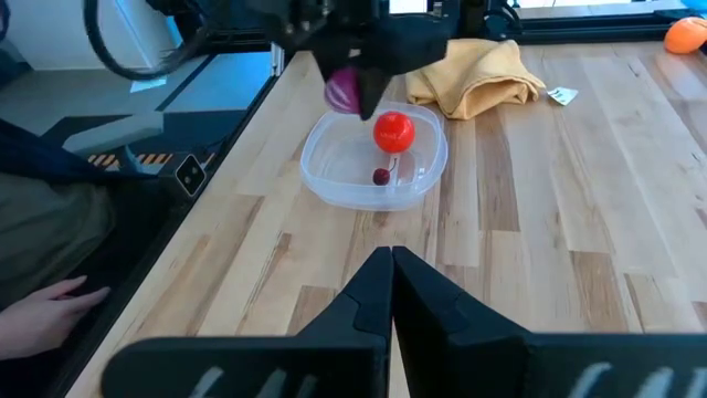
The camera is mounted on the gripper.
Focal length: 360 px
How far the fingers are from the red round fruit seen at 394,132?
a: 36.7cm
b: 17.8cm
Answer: a
